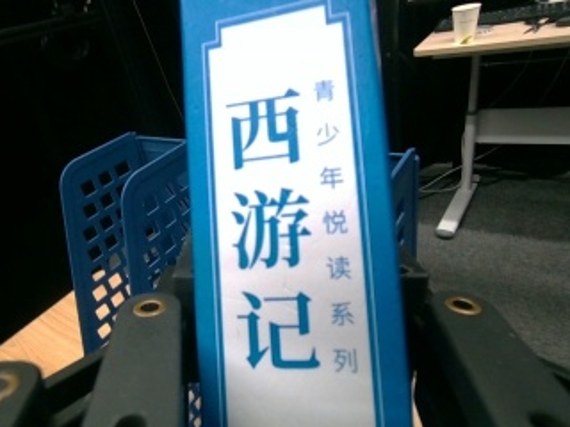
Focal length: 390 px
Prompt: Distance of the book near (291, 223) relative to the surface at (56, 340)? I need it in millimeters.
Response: ~582 mm

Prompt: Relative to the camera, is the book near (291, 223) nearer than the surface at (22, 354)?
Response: yes

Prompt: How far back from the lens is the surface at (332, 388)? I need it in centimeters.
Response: The surface at (332, 388) sits about 6.8 cm away.

